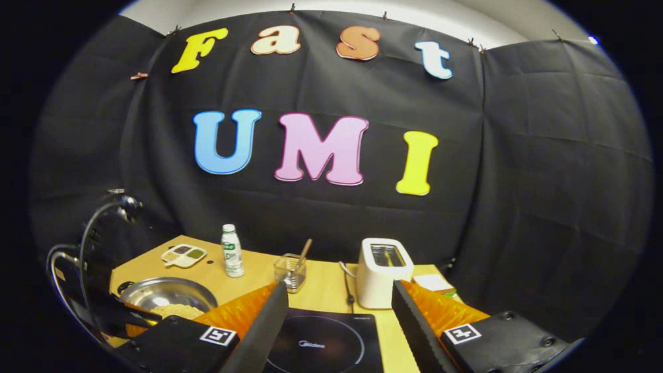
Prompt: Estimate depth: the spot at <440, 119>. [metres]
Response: The camera is 0.869 m from the spot at <440, 119>.

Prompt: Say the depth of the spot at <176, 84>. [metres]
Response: Roughly 0.730 m from the viewpoint.

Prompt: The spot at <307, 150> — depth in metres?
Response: Estimated at 0.882 m.

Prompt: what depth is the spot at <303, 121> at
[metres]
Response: I'd estimate 0.866 m.

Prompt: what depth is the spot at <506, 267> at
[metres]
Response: It's 0.635 m away.

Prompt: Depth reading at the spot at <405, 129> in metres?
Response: Its depth is about 0.874 m.

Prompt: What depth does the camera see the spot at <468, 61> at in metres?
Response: About 0.828 m from the camera.

